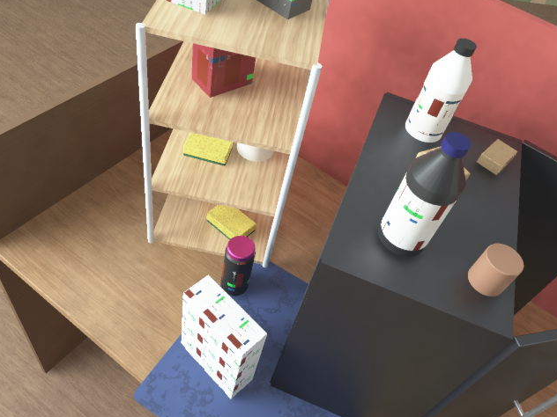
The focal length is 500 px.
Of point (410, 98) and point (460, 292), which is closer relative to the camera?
point (460, 292)

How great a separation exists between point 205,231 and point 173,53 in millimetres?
451

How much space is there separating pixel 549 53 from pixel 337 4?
1.474 ft

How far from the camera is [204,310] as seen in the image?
2.766ft

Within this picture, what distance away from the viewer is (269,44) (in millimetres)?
771

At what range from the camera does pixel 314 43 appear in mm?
794

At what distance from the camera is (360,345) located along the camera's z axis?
76.5cm

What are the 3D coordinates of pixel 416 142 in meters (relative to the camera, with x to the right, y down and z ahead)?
(0.235, -0.113, 0.851)

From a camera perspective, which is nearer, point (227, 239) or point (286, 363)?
point (286, 363)

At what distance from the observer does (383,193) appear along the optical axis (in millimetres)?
759

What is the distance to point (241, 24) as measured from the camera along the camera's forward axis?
31.31 inches

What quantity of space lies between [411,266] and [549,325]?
2.379 ft

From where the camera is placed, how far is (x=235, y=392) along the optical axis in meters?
0.953

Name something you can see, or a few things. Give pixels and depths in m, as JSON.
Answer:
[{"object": "box", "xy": [220, 335], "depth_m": 0.831}, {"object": "jar", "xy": [237, 265], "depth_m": 1.006}, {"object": "bottle", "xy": [441, 93], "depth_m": 0.782}, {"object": "sponge", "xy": [231, 222], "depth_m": 1.186}]

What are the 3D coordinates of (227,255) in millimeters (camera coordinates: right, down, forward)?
(-103, 95, 1010)

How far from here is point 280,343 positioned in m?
1.051

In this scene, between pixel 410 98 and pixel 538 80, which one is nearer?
pixel 538 80

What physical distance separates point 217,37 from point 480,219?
487 millimetres
